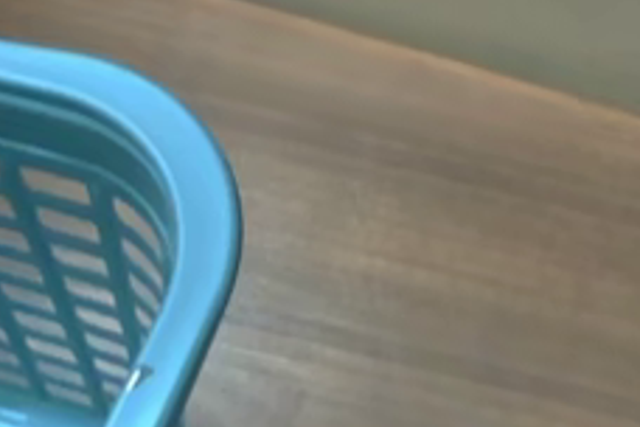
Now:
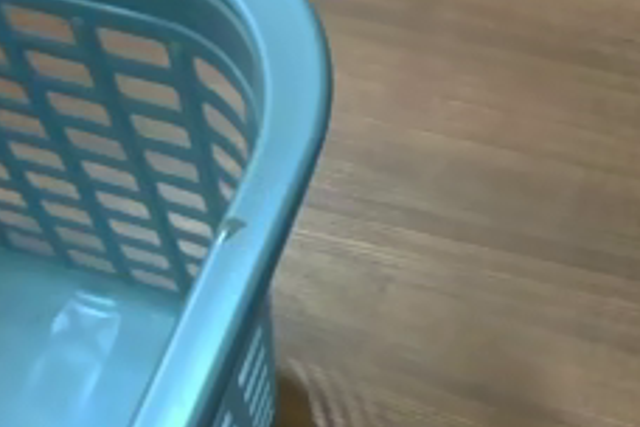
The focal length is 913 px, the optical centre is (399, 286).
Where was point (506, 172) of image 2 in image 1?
[420, 290]
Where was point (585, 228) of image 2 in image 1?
[494, 346]
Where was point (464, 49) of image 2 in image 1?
[382, 170]
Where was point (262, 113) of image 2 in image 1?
[175, 255]
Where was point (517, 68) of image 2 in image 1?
[432, 190]
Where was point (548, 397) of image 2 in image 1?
out of view
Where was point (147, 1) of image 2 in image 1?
[69, 146]
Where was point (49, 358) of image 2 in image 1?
out of view
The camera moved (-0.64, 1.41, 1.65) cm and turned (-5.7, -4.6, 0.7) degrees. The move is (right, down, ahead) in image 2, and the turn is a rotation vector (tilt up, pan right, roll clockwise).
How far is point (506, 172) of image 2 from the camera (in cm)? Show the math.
Same point in image 1: (420, 290)
Lens distortion: small
Corrected for the turn = (420, 290) rotated by (5.7, 4.6, -0.7) degrees = (493, 198)
Disparity in y = 198 - 172 = 26 px
Pixels from centre = 198 - 286 = -88 px
Depth = (focal length * move down - pixels from centre * move ahead) / disparity = (913 * 1.41 - (-88) * 1.65) / 26 = (1287.33 - (-145.2)) / 26 = 1432.53 / 26 = 55.1 cm
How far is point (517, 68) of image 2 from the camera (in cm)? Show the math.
Same point in image 1: (432, 190)
Lens distortion: small
Corrected for the turn = (432, 190) rotated by (5.7, 4.6, -0.7) degrees = (505, 95)
Disparity in y = 95 - 68 = 27 px
Pixels from centre = 95 - 286 = -191 px
Depth = (focal length * move down - pixels from centre * move ahead) / disparity = (913 * 1.41 - (-191) * 1.65) / 27 = (1287.33 - (-315.15)) / 27 = 1602.48 / 27 = 59.4 cm
